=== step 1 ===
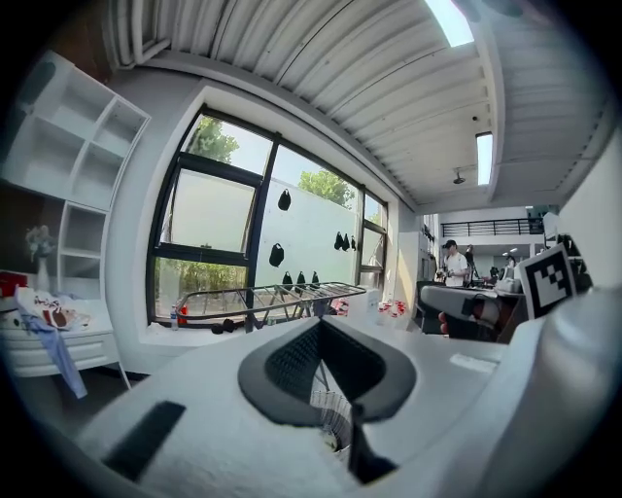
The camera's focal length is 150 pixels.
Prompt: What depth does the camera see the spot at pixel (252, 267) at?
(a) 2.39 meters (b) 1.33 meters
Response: b

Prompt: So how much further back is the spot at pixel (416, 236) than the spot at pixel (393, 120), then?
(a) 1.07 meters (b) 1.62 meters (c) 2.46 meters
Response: a

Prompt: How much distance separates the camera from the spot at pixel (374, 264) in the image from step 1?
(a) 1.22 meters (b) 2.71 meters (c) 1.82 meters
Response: b

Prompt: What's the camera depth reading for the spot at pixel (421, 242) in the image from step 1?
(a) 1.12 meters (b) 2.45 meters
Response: b

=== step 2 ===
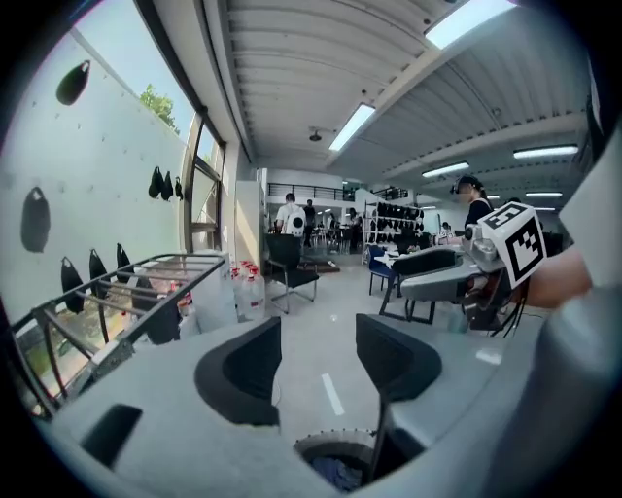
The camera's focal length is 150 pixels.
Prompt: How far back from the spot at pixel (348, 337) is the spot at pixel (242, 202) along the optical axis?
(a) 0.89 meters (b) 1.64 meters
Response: a

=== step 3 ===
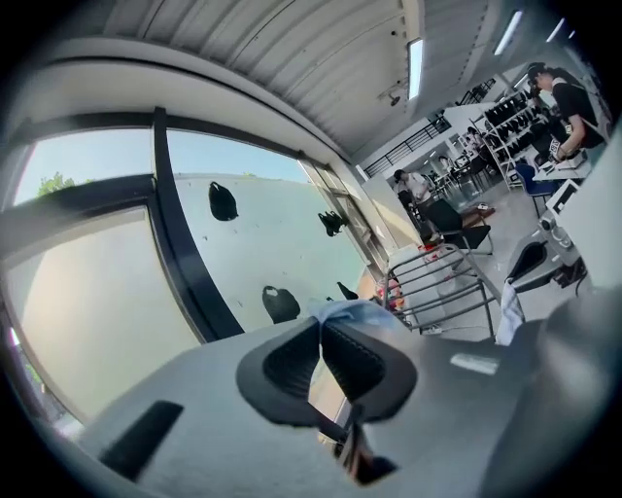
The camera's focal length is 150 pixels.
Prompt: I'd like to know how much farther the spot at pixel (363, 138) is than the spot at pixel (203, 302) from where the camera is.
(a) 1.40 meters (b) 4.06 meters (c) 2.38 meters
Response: c

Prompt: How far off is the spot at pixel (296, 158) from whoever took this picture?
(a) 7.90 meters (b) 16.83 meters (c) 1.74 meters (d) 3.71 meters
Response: c

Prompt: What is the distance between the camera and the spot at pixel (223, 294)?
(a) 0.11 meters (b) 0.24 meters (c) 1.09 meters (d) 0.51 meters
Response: d

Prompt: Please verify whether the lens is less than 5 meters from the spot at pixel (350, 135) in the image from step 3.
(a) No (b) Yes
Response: b

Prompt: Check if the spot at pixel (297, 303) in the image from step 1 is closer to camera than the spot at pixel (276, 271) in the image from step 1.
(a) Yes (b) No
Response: a

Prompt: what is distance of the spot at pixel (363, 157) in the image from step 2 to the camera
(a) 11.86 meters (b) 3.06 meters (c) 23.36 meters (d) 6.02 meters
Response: b

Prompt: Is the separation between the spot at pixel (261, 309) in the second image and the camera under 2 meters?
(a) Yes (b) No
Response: a

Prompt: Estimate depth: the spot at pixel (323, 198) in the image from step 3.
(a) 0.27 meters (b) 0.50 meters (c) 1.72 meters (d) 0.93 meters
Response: c

